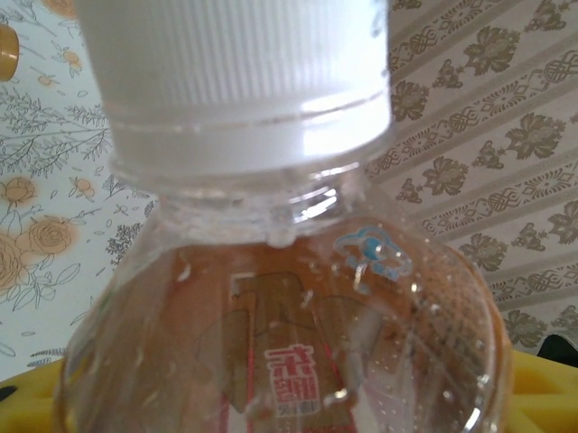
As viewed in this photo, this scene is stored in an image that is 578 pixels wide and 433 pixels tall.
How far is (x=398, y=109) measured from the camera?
59.2 centimetres

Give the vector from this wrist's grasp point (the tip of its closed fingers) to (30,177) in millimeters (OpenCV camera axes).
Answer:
(-198, -64, 167)

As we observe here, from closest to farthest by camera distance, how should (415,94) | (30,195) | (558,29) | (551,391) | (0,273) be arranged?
(551,391) < (0,273) < (30,195) < (558,29) < (415,94)

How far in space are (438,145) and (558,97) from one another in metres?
0.165

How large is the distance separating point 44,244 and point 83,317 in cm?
6.0

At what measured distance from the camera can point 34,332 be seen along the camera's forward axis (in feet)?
0.749

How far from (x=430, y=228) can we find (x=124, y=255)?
1.626 feet

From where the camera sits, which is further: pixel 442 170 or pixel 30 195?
pixel 442 170

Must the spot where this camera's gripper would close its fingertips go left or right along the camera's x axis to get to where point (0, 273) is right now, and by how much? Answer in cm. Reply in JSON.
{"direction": "left", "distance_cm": 19.1}

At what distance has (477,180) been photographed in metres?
0.553

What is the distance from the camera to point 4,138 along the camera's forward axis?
0.258 meters

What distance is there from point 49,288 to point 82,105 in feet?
0.549

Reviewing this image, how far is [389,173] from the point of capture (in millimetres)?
626

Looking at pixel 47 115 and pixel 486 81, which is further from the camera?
pixel 486 81

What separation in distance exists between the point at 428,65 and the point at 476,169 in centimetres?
18.0

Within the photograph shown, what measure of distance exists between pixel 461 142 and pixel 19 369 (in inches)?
23.24

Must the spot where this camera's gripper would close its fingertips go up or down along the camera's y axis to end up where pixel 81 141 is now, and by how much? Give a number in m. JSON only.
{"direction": "up", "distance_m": 0.100}

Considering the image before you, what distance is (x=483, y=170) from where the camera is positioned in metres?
0.544

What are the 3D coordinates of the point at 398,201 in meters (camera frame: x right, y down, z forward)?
(0.190, -0.028, 0.628)

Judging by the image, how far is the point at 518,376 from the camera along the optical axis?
0.216ft

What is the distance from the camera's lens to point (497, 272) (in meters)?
0.566

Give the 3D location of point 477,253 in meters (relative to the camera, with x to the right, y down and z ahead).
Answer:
(0.306, 0.059, 0.577)

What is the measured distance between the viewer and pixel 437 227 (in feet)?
1.976

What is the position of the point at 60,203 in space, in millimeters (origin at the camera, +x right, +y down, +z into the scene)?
(-179, -11, 270)

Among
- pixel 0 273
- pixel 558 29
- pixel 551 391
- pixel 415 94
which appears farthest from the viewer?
pixel 415 94

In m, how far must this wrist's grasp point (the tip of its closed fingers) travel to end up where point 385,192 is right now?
0.571
